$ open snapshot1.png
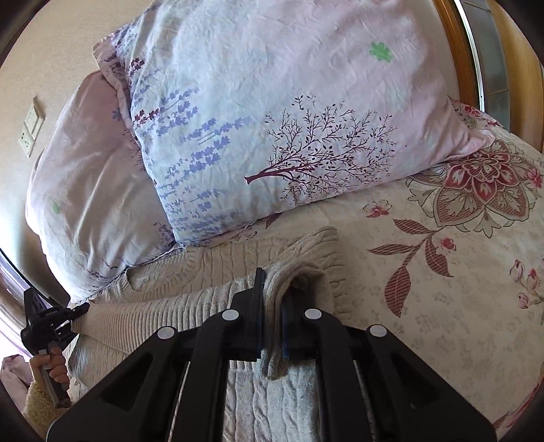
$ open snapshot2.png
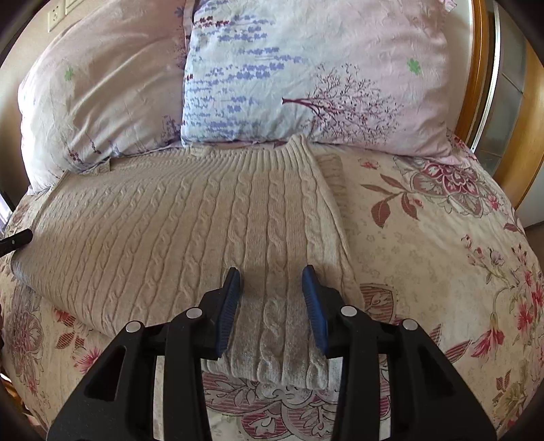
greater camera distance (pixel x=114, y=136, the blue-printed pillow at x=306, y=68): pixel x=114, y=136
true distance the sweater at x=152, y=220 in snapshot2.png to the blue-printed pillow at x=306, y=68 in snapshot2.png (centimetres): 22
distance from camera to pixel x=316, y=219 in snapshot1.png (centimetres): 21
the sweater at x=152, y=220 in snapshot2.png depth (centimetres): 15
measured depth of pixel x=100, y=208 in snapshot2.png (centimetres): 17
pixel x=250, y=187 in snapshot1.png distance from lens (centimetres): 20
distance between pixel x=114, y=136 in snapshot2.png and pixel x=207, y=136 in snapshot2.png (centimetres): 17
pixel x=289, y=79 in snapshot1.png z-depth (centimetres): 15
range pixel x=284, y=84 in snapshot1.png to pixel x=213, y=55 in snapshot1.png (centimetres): 8
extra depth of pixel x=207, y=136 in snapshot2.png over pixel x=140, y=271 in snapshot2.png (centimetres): 13
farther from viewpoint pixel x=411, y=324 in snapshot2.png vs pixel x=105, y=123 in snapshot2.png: pixel x=105, y=123 in snapshot2.png
